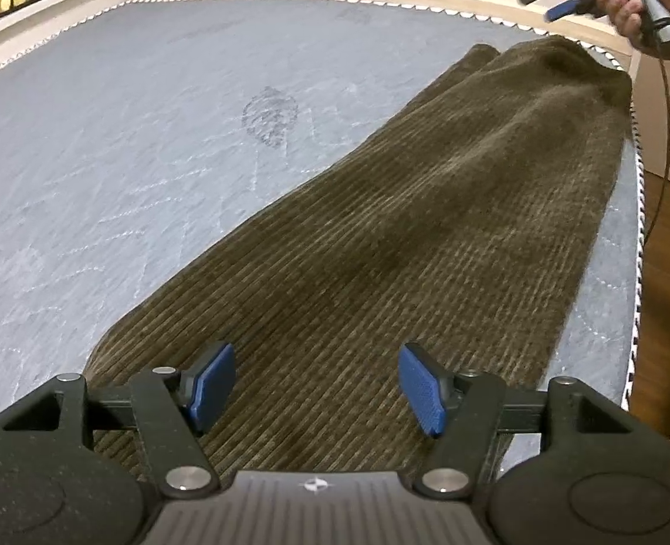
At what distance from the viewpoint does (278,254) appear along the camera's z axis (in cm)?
28.2

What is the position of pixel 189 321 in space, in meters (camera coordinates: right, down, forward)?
(-0.084, 0.029, 0.240)

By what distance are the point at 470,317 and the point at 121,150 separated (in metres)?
0.442

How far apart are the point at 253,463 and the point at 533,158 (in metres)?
0.344

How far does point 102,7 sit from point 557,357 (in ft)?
5.225

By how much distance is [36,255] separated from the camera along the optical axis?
1.168 feet

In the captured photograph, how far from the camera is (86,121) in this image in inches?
21.25

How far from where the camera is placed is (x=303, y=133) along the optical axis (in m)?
0.463

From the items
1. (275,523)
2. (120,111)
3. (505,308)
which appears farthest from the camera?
(120,111)

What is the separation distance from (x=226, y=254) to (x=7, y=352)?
0.221 metres

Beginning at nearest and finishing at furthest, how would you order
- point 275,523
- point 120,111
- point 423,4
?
point 275,523 < point 120,111 < point 423,4

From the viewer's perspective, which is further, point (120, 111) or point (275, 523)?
point (120, 111)

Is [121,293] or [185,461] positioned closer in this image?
[185,461]

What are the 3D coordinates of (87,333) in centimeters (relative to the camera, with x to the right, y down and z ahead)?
(-19.4, 5.1, 29.7)

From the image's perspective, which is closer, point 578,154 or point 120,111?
point 578,154

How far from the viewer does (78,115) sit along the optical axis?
56.0cm

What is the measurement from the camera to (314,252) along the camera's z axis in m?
0.286

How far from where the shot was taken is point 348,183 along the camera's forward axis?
0.334 meters

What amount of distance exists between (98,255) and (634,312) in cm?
45.5

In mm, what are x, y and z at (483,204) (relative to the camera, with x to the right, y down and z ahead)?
(120, -54, 331)

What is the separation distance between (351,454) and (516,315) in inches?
5.56

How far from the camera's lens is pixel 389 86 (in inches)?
20.95

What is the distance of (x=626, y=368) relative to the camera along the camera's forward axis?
24.4 centimetres
